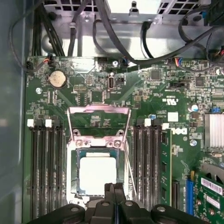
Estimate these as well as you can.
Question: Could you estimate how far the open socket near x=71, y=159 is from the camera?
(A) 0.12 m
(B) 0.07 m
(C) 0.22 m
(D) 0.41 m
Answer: C

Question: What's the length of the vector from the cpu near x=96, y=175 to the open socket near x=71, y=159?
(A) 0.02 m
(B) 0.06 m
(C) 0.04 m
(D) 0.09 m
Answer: C

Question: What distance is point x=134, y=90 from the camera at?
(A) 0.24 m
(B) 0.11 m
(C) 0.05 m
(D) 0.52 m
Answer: A

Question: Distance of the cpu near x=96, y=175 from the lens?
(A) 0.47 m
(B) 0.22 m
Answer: B

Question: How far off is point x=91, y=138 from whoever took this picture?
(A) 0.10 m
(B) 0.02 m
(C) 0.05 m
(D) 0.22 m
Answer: D

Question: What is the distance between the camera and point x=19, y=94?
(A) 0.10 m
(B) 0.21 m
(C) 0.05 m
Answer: B

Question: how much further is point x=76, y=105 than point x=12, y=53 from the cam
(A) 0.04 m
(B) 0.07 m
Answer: A

